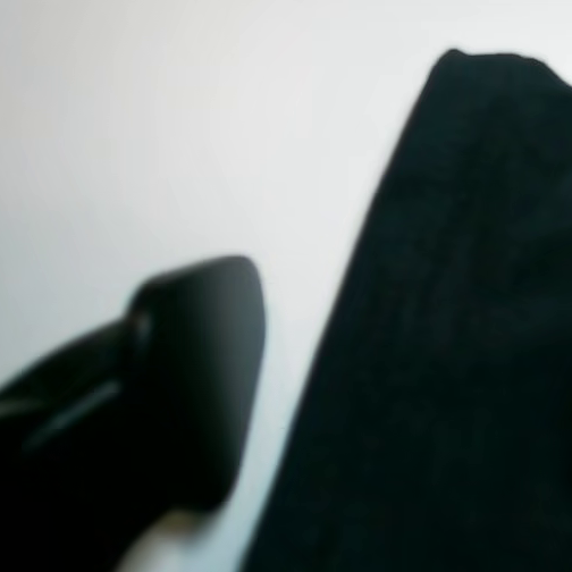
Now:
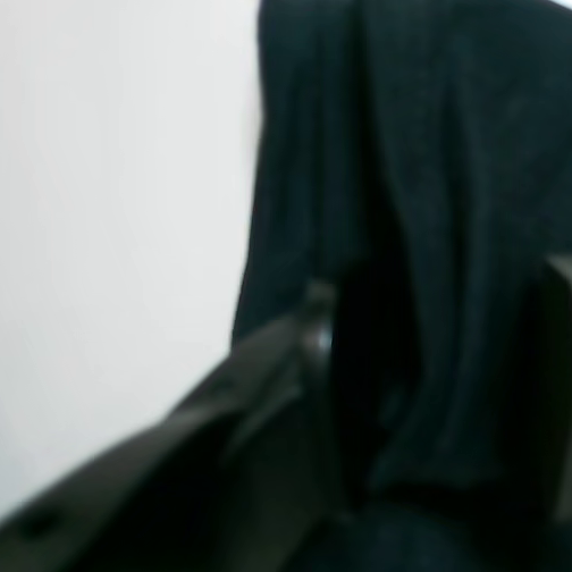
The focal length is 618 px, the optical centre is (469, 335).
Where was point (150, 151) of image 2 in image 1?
out of view
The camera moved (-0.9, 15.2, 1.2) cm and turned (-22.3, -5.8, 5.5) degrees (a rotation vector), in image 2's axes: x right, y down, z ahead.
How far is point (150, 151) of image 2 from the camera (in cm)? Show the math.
In image 1: out of view, so can't triangulate
Estimated depth ≈ 13.7 cm
